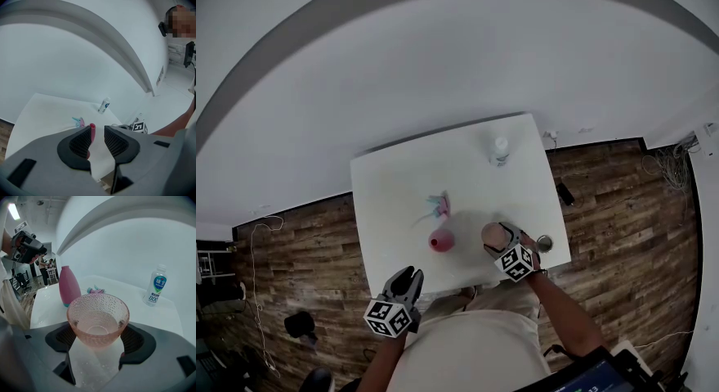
(1) Can you tell if the tall pink container at (69,286) is more than 10 cm away from the camera? (yes/no)
Solution: yes
(2) I want to know how far the point at (71,244) is from the camera.
Solution: Close to 103.5 cm.
(3) Please tell me whether the point at (119,339) or the point at (85,300) is farther from the camera.
Solution: The point at (119,339) is deeper.
(4) How far away from the viewer does the point at (116,250) sit?
Solution: About 44.2 cm.
(5) Distance from camera to the point at (98,244): does it exceed 30 cm? (yes/no)
Solution: yes
(6) Please verify whether the lens is less than 40 cm from the point at (89,248). (yes/no)
Solution: no
(7) Distance of the point at (46,315) from the lens?
Solution: Approximately 17.4 cm.
